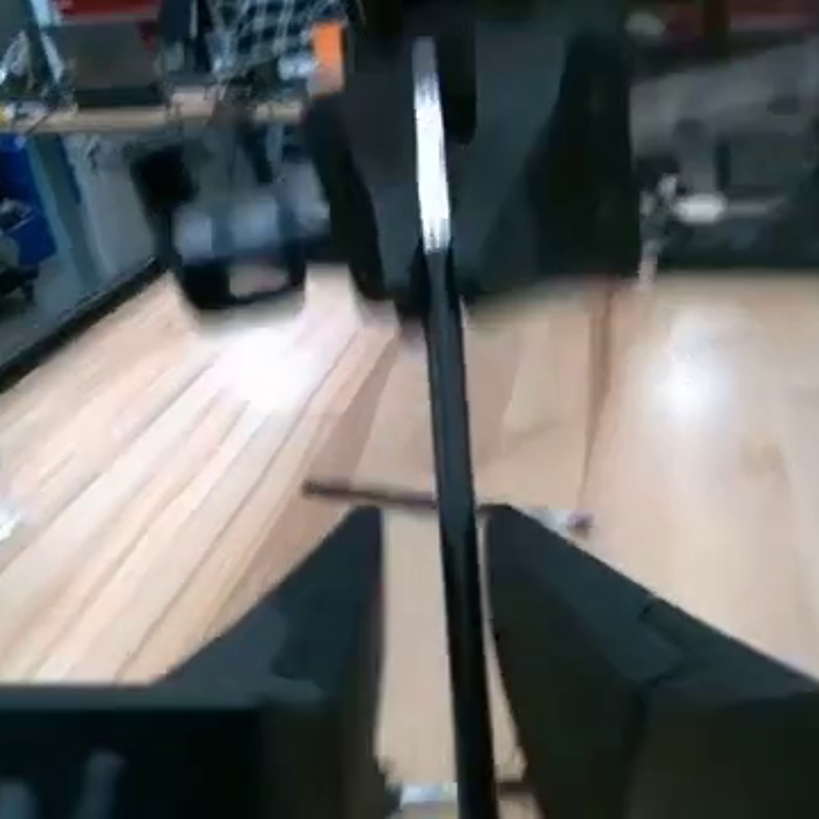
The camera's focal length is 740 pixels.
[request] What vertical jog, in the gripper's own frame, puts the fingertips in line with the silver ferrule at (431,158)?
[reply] Up: 54 millimeters
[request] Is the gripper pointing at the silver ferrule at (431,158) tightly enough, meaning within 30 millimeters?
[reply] Nope
